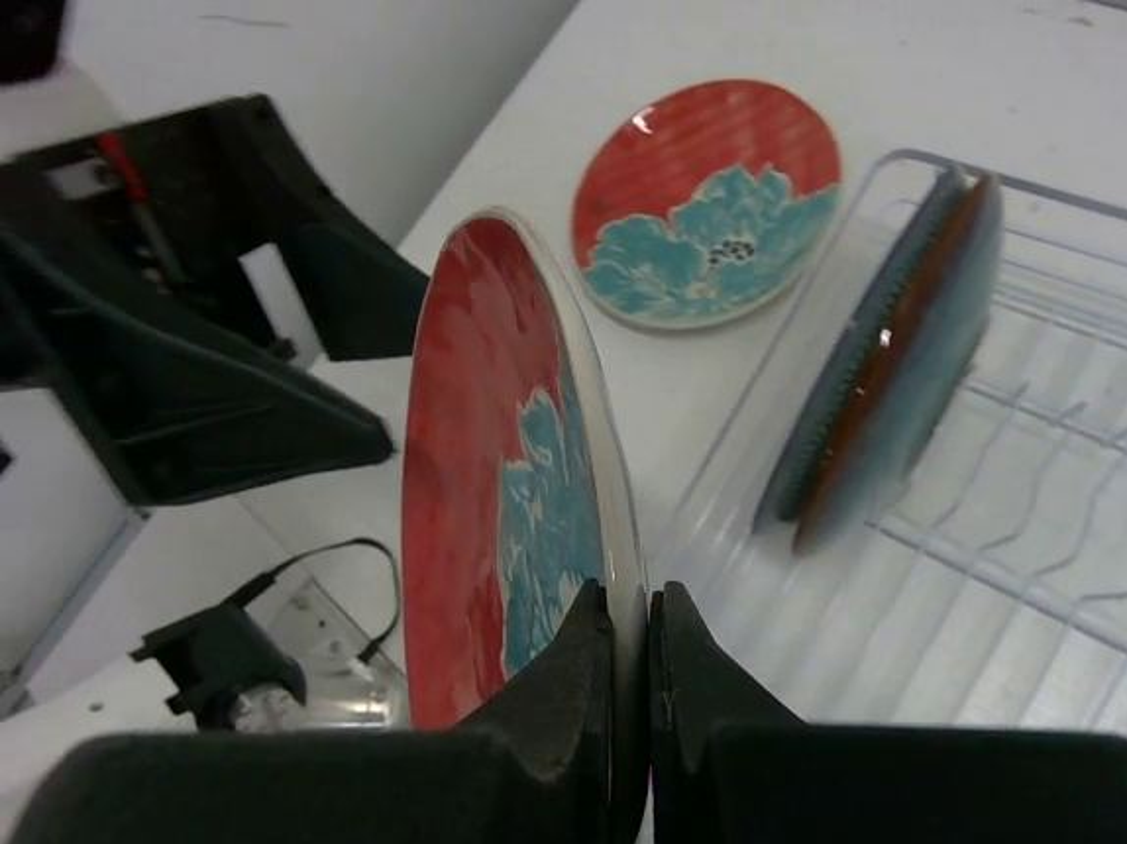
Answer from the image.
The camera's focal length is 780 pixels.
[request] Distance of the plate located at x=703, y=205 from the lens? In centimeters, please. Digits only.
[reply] 59.5
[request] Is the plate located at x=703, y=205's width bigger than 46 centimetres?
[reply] no
